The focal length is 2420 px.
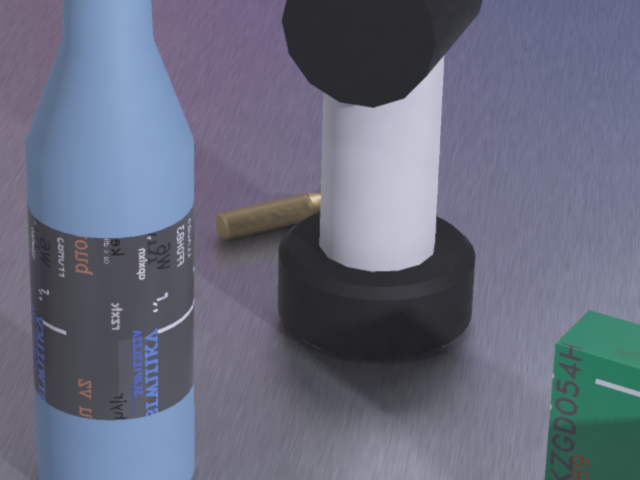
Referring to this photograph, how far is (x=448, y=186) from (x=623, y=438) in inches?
11.91

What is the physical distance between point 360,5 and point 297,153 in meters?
0.25

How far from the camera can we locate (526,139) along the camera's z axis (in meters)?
1.20

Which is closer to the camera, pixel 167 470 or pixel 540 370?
pixel 167 470

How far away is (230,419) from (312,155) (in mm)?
245

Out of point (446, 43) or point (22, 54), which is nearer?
point (446, 43)

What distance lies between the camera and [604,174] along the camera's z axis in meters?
1.16

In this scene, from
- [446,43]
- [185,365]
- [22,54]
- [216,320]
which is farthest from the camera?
[22,54]

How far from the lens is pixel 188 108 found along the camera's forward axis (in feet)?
4.00

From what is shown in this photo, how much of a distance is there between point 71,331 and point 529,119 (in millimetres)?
411

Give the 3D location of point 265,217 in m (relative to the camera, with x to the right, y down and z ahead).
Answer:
(-0.025, -0.010, 1.094)

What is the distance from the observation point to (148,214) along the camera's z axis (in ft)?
2.77

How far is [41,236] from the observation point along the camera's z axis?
2.814ft

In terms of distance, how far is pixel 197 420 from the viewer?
95.7cm

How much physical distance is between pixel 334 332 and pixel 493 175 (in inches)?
7.61

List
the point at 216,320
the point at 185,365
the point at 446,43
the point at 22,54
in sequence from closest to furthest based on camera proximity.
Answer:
1. the point at 185,365
2. the point at 446,43
3. the point at 216,320
4. the point at 22,54

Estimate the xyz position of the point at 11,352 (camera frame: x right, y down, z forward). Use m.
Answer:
(-0.128, 0.047, 1.000)

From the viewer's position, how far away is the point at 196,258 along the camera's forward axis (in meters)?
1.08

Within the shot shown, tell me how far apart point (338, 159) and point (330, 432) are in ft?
0.37

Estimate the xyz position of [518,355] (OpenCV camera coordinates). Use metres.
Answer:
(0.083, 0.048, 1.008)

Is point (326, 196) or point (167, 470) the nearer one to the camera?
point (167, 470)

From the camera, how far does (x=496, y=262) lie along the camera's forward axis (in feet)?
3.54

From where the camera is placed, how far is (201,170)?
115.6 cm
